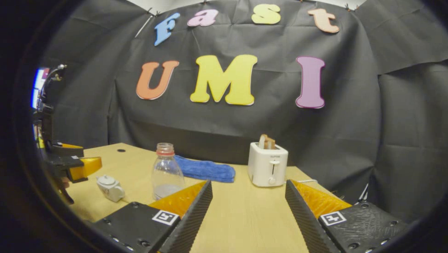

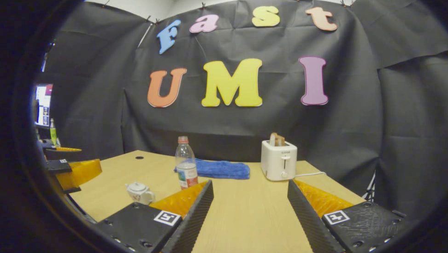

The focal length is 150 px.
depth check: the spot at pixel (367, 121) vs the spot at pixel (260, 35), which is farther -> the spot at pixel (260, 35)
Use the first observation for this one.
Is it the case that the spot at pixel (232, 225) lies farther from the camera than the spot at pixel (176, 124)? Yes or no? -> no
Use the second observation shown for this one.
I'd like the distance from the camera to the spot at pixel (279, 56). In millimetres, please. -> about 718mm
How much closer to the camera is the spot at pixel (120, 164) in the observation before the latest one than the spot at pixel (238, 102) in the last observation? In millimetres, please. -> 242mm
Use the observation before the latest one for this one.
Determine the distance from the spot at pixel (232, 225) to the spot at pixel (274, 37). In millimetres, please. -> about 958mm
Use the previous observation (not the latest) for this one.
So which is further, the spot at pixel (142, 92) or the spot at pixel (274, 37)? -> the spot at pixel (142, 92)
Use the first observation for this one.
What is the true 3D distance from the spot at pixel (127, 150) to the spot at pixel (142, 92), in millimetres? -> about 412mm
